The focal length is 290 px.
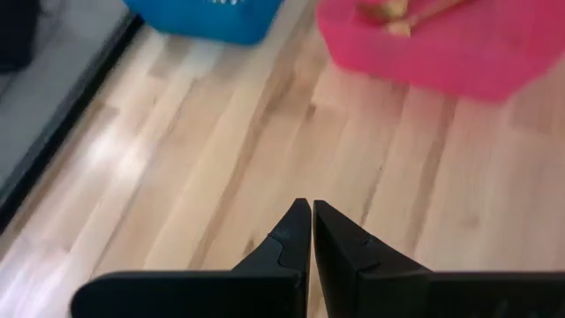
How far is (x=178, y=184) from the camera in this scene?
292 mm

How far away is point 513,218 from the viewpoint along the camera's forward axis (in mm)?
216

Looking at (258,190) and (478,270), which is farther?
(258,190)

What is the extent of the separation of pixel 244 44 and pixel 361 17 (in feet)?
0.44

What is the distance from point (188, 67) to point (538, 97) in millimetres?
357

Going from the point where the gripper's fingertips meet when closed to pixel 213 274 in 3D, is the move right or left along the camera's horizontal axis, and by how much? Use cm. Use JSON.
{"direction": "left", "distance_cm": 1.9}

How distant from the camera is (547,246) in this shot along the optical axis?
0.20m

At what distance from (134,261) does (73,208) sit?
0.347 feet

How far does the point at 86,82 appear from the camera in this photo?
359 millimetres

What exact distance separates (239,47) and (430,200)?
26.5 cm

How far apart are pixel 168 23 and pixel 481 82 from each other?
0.34 m

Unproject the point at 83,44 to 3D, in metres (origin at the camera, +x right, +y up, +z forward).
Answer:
(-1.293, 0.751, 1.811)

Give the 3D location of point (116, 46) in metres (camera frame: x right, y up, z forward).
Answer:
(-0.223, 0.153, 0.375)

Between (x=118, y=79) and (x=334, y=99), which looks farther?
(x=118, y=79)

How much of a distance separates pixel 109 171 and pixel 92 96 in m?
0.12

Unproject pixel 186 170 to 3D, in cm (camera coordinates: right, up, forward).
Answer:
(-10.2, -0.9, 29.6)

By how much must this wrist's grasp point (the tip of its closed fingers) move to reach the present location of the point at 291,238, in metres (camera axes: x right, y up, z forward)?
(-0.008, 0.000, -0.037)

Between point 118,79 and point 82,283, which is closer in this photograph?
point 82,283

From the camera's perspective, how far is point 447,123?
0.832 feet

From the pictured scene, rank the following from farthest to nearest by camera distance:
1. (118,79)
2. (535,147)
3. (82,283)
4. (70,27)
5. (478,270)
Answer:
(70,27), (118,79), (82,283), (535,147), (478,270)

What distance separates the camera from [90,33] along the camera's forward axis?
6.026 feet

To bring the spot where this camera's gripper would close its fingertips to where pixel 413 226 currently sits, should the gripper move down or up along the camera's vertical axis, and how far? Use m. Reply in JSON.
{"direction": "down", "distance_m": 0.033}

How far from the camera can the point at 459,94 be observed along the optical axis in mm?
257

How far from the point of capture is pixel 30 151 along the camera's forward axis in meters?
0.34

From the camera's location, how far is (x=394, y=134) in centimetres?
26.1

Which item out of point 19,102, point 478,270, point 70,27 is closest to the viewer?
point 478,270

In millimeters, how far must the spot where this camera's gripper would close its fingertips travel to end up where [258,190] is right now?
165
